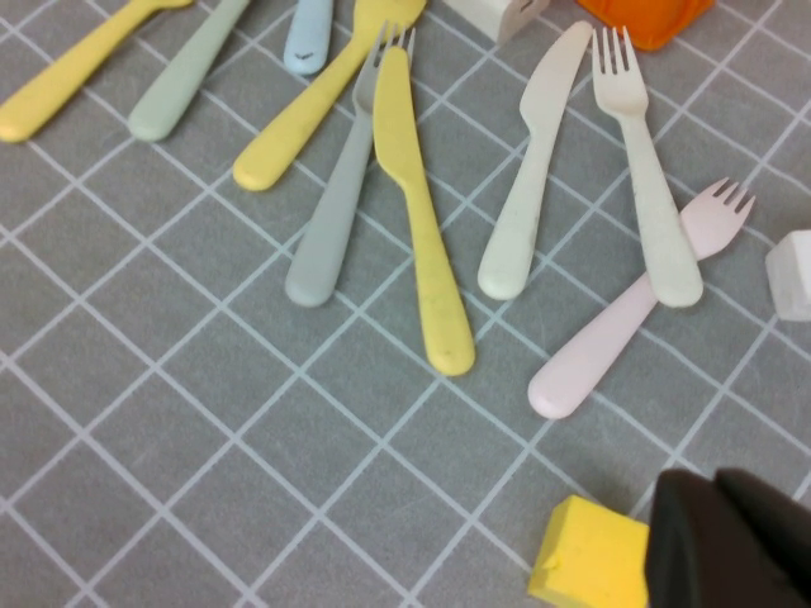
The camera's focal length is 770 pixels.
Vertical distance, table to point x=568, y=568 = 34mm
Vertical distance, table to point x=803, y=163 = 0mm
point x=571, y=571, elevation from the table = 34mm
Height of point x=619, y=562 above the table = 34mm
